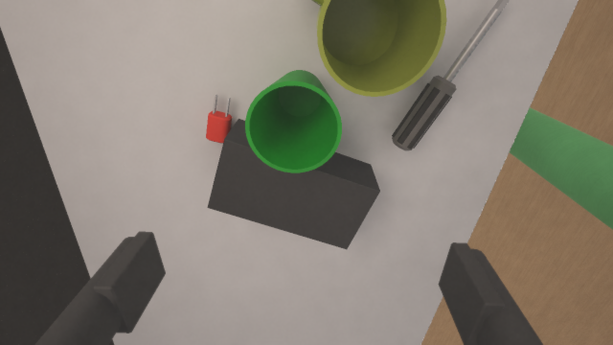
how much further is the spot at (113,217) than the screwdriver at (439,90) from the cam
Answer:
4.4 inches.
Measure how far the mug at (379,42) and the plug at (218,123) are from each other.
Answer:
6.7 inches.
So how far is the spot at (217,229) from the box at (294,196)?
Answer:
5.9 inches.
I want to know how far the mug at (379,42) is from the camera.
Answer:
10.8 inches.
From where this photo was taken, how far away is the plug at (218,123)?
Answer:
11.8 inches.
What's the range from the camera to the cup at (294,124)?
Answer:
11.6 inches.
